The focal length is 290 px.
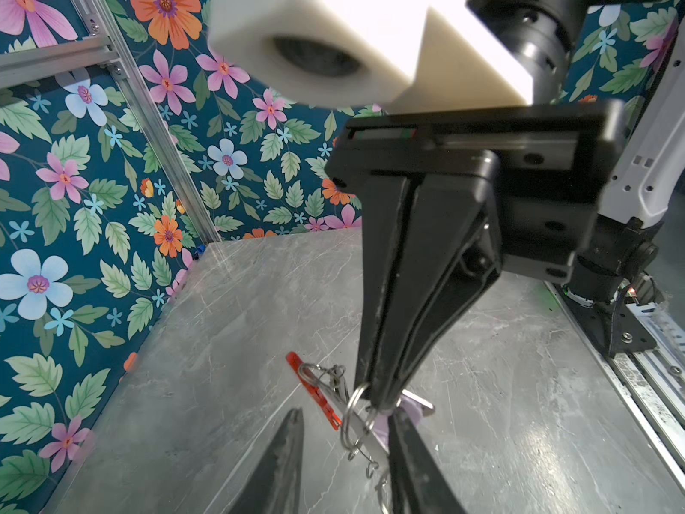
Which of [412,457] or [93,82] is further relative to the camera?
[93,82]

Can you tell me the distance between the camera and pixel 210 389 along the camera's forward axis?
44.1 cm

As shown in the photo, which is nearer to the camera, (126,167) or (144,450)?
(144,450)

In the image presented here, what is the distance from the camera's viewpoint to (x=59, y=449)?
400 millimetres

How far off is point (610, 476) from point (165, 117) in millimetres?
882

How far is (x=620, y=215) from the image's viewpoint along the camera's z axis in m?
0.346

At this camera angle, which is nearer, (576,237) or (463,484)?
(576,237)

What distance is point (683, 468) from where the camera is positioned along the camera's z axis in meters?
0.296

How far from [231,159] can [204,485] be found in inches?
22.64

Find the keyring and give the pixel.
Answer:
(354, 428)

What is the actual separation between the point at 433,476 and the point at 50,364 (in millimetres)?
551

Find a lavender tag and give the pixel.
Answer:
[404, 410]

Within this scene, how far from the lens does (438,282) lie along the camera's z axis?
97 millimetres

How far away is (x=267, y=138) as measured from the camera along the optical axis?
640 mm

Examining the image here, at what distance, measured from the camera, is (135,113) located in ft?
1.924

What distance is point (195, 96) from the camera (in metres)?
0.590

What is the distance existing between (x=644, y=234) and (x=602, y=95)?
38.9cm

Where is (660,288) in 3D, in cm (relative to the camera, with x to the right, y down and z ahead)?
(49.4, 4.6, 43.7)

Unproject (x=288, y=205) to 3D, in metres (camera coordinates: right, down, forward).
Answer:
(-0.139, -0.122, 0.741)
